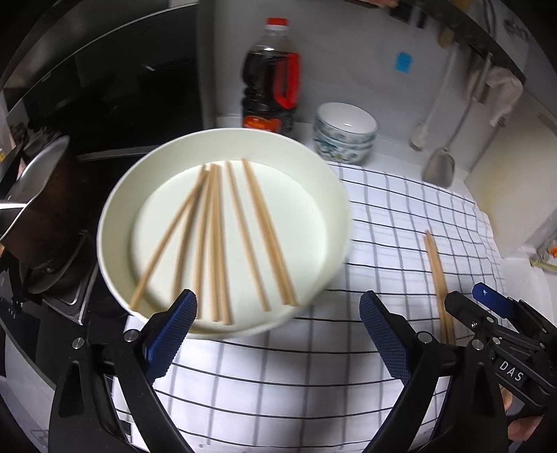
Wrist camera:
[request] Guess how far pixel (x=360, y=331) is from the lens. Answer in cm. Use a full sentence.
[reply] Pixel (x=360, y=331) is at a depth of 22.3 centimeters.
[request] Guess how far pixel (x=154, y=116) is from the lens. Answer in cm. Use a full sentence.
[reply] Pixel (x=154, y=116) is at a depth of 32.2 centimeters.
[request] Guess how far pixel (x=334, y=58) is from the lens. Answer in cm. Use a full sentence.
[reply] Pixel (x=334, y=58) is at a depth of 29.5 centimeters.
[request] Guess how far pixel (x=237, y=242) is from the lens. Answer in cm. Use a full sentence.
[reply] Pixel (x=237, y=242) is at a depth of 25.2 centimeters.
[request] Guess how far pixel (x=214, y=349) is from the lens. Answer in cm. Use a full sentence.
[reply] Pixel (x=214, y=349) is at a depth of 19.7 centimeters.
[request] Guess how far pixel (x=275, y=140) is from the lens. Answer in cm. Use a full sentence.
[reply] Pixel (x=275, y=140) is at a depth of 29.6 centimeters.
